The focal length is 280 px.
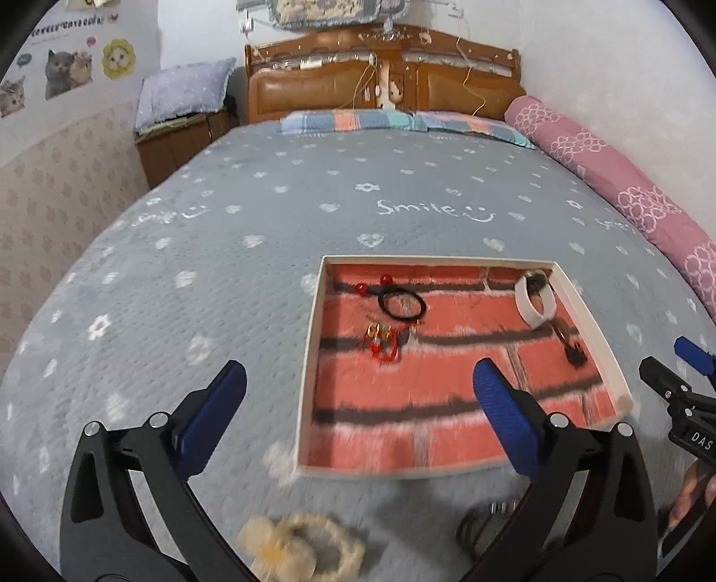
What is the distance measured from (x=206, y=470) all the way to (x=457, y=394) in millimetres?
232

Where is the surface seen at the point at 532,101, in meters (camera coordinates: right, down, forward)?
(1.001, -1.051, 1.085)

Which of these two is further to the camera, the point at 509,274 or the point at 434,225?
the point at 434,225

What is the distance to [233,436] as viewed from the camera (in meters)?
0.196

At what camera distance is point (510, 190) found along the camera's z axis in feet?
2.015

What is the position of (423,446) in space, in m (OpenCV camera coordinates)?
(0.053, 0.131, 0.193)

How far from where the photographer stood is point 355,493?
0.167m

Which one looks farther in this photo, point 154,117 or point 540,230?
point 154,117

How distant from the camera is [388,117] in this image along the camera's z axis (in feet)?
3.672

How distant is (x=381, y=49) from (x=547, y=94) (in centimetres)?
103.8

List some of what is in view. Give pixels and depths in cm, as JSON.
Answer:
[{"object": "red brick-print floor", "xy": [553, 363], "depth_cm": 24.1}]

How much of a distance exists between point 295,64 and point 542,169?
1.479m

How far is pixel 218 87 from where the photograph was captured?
1134 millimetres

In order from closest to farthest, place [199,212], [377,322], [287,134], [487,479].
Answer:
1. [487,479]
2. [377,322]
3. [199,212]
4. [287,134]

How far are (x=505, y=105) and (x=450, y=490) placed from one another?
185.7 centimetres

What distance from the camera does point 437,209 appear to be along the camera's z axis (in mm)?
501

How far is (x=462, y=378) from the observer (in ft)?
0.784

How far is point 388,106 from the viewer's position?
53.61 inches
